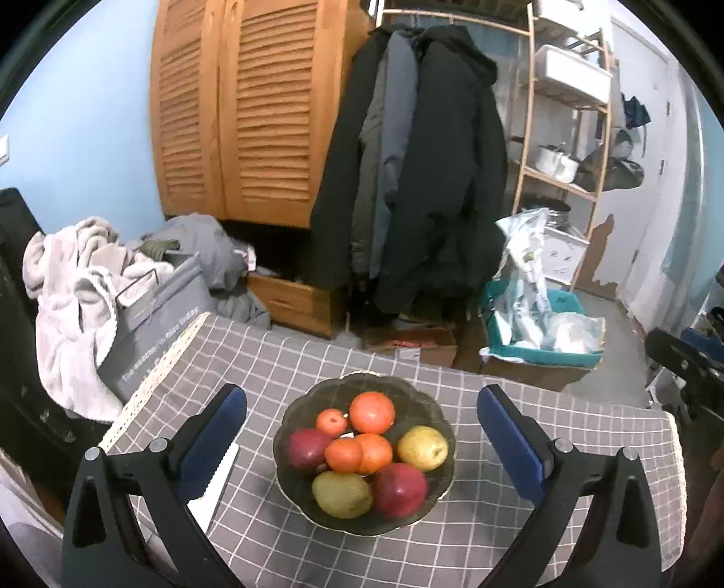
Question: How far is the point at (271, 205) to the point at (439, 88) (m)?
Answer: Taking depth into account, the point at (271, 205) and the point at (439, 88) are 0.557 m apart.

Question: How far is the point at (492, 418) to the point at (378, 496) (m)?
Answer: Taking depth into account, the point at (492, 418) and the point at (378, 496) are 0.247 m apart.

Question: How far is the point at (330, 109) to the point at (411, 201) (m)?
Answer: Taking depth into account, the point at (330, 109) and the point at (411, 201) are 0.316 m apart.

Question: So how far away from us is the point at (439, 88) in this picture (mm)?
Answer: The z-distance from the camera to the point at (439, 88) is 437 mm.

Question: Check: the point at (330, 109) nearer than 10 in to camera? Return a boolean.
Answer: false

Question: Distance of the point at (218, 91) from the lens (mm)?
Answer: From the lens, the point at (218, 91) is about 552 mm away.

